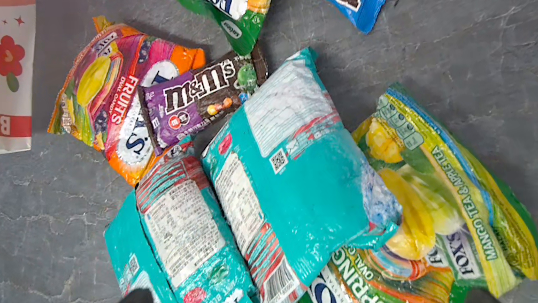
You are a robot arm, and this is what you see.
If you read the photo like a line of English text, does the purple candy pack at 185,103 come after or before the middle? before
If an ultrasonic sensor beside the lens pinged both, which echo would return first: the purple candy pack at 185,103 or the teal-white pack at 307,201? the teal-white pack
Interpolating halfway from the purple candy pack at 185,103 toward the teal-white pack at 307,201, is the new point to the right or left of where you started? right
